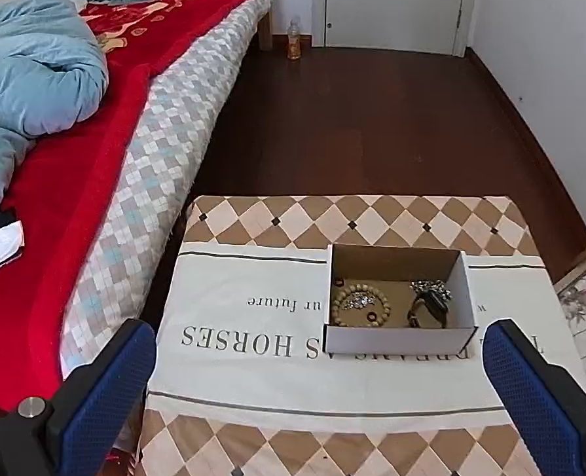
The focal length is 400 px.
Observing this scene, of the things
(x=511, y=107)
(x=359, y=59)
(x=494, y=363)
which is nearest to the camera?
(x=494, y=363)

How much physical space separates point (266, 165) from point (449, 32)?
1.504m

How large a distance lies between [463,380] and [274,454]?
24.3 centimetres

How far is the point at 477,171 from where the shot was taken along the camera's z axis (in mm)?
1405

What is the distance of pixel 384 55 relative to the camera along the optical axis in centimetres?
210.6

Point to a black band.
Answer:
(433, 307)

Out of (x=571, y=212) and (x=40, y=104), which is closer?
(x=40, y=104)

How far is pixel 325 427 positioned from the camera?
0.422 meters

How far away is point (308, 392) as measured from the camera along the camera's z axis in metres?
0.452

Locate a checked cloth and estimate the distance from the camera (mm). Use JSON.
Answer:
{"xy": [348, 475], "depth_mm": 382}

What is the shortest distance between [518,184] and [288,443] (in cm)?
135.6

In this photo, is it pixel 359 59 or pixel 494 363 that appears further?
pixel 359 59

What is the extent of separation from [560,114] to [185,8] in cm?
149.5

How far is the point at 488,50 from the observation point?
5.934ft

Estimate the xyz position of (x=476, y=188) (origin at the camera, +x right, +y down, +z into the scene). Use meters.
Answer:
(0.664, -0.170, 1.339)

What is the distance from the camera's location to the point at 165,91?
2.870 ft

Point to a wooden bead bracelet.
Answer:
[358,304]

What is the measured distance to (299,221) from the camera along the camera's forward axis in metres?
0.636

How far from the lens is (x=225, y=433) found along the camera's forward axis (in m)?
0.417

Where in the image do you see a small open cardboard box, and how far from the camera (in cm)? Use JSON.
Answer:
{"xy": [399, 333], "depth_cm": 43.5}

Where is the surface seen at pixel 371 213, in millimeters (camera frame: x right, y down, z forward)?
(127, -39, 642)
